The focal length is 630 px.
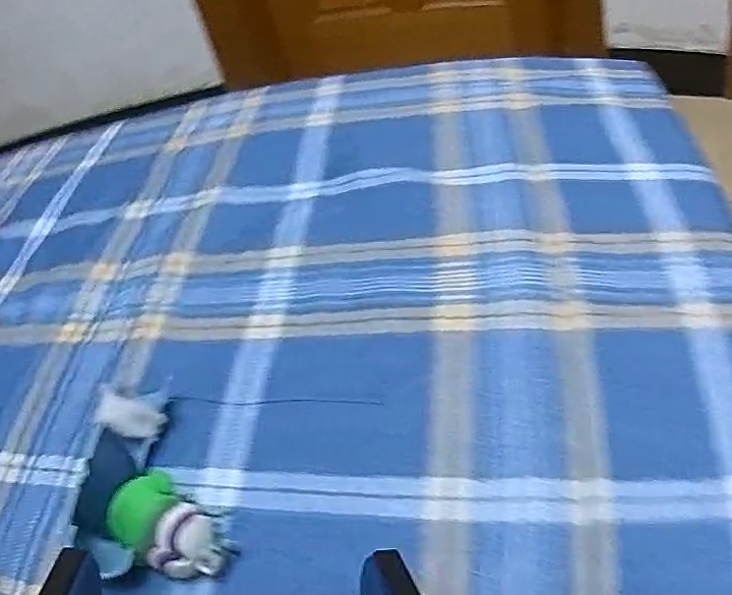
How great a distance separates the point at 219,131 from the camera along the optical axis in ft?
1.13

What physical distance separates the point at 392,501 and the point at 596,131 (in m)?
0.20

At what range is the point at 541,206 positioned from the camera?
242 millimetres

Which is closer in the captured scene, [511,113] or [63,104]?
[511,113]

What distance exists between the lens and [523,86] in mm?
320

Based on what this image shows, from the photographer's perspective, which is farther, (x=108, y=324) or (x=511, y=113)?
(x=511, y=113)

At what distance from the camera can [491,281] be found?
21.7cm

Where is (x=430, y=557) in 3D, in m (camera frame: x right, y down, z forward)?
(0.018, 0.064, 0.148)

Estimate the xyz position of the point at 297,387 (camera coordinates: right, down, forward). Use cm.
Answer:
(-2.2, 2.8, 19.7)

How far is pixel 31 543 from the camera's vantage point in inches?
6.52

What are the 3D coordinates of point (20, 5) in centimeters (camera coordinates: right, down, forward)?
(-86.1, -83.1, 137.8)

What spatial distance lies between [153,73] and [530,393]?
1626 mm

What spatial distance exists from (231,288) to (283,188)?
6.7cm

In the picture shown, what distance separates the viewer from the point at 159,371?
0.21 m

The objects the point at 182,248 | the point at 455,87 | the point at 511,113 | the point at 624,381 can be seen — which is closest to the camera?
the point at 624,381

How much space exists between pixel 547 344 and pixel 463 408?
0.118 feet

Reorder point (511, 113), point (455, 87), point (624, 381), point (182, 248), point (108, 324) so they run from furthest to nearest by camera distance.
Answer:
point (455, 87)
point (511, 113)
point (182, 248)
point (108, 324)
point (624, 381)

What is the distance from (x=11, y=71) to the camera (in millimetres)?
1516

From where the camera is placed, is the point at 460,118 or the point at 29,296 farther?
the point at 460,118

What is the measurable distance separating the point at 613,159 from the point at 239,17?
1.52 m

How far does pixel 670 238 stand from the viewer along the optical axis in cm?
21.8

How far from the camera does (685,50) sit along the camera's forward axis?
1373 mm

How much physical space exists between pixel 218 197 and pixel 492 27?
1.56 meters
